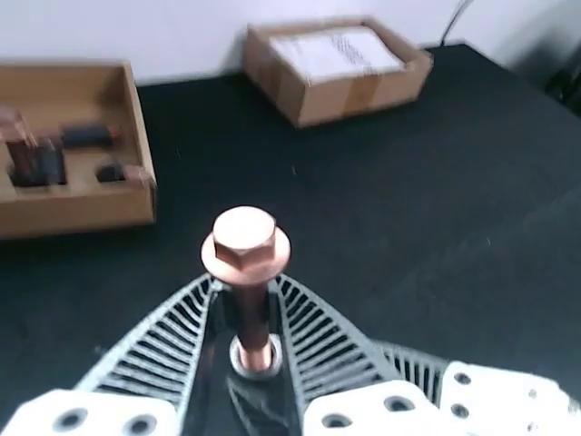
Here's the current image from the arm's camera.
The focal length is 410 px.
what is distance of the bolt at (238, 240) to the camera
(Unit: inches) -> 4.3
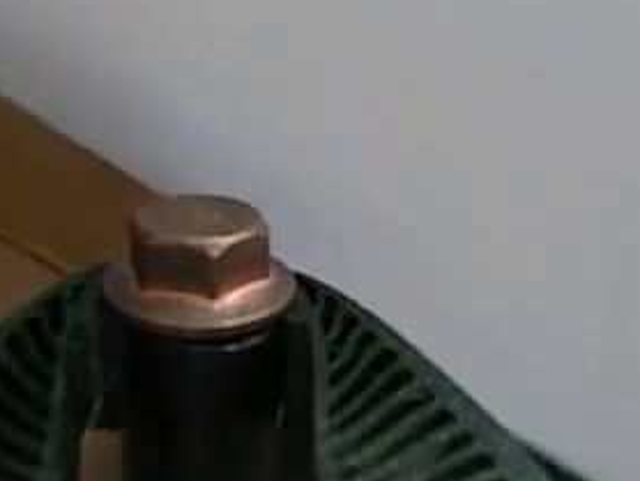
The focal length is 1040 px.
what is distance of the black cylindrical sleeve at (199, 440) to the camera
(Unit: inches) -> 4.8
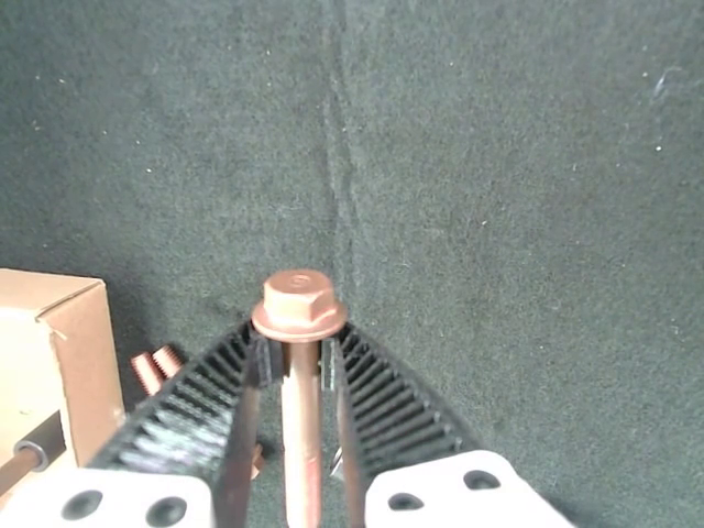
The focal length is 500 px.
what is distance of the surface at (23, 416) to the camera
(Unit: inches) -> 11.7
